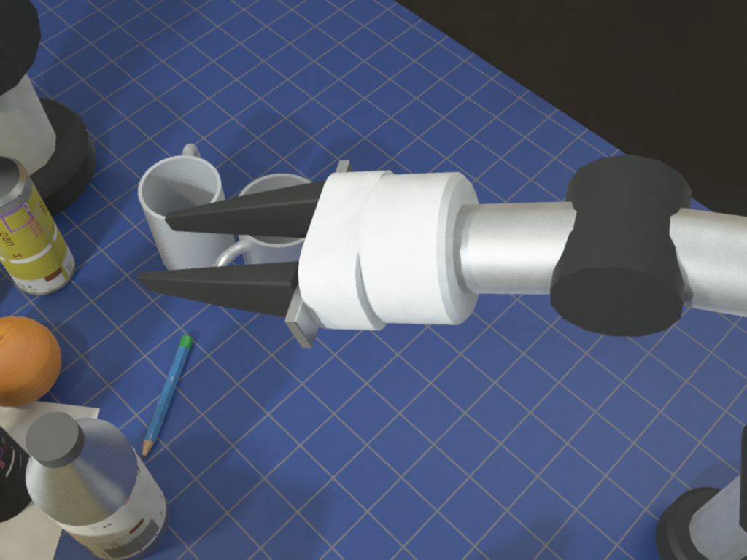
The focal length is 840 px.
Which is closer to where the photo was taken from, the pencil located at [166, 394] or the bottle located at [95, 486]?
the bottle
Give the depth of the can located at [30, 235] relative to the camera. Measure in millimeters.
665 mm
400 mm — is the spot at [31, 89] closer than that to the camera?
no
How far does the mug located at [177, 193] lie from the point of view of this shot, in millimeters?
739 mm
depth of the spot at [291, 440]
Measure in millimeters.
669 mm
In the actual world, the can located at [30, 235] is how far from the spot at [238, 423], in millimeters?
223 mm
